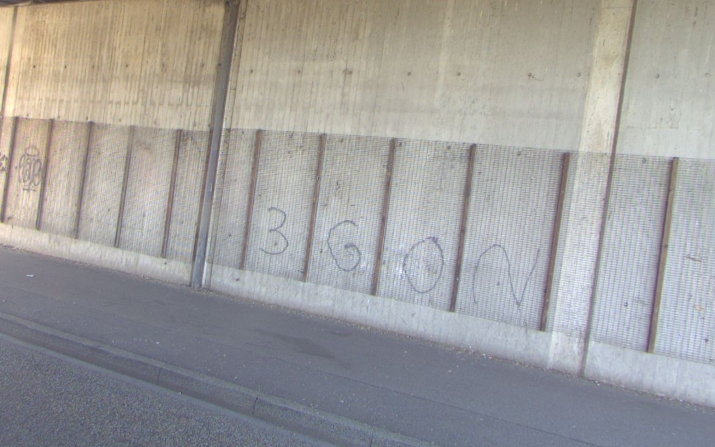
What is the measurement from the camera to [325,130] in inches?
352

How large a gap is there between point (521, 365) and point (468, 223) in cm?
171

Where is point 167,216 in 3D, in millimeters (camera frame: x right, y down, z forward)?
(-3046, -113, 10000)

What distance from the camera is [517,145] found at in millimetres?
7872

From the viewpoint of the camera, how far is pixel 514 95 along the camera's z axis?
26.0 feet

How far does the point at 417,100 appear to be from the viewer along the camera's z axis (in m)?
8.44

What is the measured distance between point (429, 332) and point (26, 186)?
26.9ft

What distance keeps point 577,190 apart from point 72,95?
8.63 m

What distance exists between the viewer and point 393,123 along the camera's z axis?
8.57 metres

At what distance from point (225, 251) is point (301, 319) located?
1813 mm

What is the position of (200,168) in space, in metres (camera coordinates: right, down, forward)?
(-2.46, -0.82, 9.83)

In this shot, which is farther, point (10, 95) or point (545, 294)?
point (10, 95)

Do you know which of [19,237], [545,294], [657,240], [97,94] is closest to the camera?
[657,240]

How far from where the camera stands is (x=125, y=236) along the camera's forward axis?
10413 mm

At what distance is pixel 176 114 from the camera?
1010 cm

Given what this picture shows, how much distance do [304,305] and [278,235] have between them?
1.06m

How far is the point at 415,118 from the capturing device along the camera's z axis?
844 cm

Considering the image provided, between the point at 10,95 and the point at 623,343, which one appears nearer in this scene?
the point at 623,343

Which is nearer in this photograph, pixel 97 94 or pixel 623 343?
pixel 623 343

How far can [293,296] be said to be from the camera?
9.01 m

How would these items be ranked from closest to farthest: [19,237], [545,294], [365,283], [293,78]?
[545,294] < [365,283] < [293,78] < [19,237]

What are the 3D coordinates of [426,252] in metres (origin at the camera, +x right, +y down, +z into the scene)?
(0.86, 0.35, 8.28)

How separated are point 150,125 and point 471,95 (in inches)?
208
